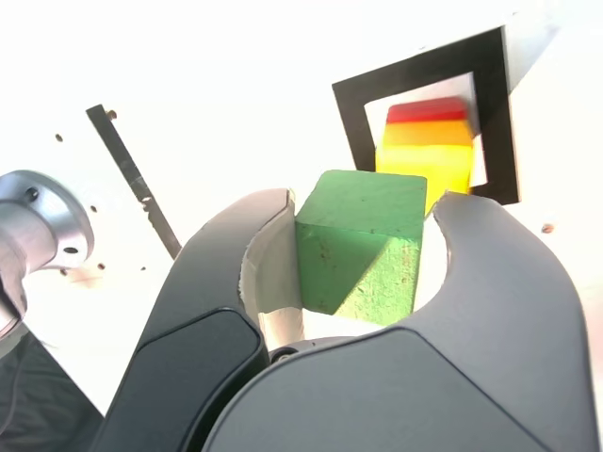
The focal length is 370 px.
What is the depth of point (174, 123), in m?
0.272
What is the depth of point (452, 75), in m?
0.211
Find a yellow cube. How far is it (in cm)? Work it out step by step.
Pixel: (429, 157)
Opposite edges: (376, 169), (472, 164)
Size in pixels = √((472 - 376)² + (169 - 164)²) = 96 px
True size ≈ 4.2 cm
Depth = focal length · true size / size in pixels = 370 · 4.2 / 96 = 16.2 cm
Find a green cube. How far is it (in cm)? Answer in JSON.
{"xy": [363, 239], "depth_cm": 10.4}
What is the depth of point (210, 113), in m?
0.261
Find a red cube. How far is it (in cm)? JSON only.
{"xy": [429, 111], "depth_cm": 19.3}
